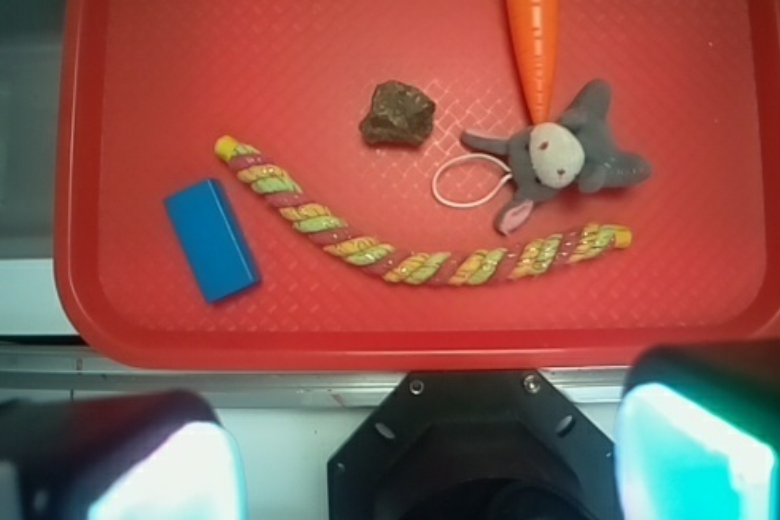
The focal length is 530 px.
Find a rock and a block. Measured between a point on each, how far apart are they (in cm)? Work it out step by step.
Rock: pixel (397, 113), depth ~ 25.6 cm
Block: pixel (210, 240), depth ~ 26.6 cm
Offset in the image plane ~ 11.5 cm
Depth offset = 26.6 - 25.6 = 1.0 cm
Straight-line distance = sqrt(offset in the image plane**2 + depth offset**2) = sqrt(11.5**2 + 1.0**2) = 11.5 cm
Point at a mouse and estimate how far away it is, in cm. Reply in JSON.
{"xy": [564, 156], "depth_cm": 24.5}
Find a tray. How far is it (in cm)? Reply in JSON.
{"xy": [143, 40], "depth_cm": 28.4}
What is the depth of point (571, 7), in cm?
28.9
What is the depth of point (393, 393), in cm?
27.2
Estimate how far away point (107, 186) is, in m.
0.28
